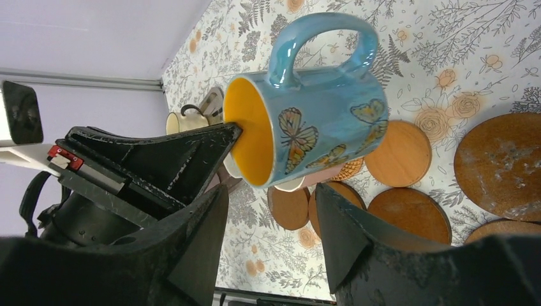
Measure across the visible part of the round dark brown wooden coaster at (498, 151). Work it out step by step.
Physical size ≈ 10.4 cm
Edge pixels: (497, 116), (497, 215)
Apparent size = 215 - 116 = 99 px
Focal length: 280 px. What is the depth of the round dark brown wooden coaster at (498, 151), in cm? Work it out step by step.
Depth = focal length × physical size / apparent size = 280 × 10.4 / 99 = 29.4 cm
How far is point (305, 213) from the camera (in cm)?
49.3
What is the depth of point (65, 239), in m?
0.188
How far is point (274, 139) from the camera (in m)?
0.168
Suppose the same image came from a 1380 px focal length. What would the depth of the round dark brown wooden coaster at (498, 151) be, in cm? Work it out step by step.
Depth = focal length × physical size / apparent size = 1380 × 10.4 / 99 = 145.0 cm
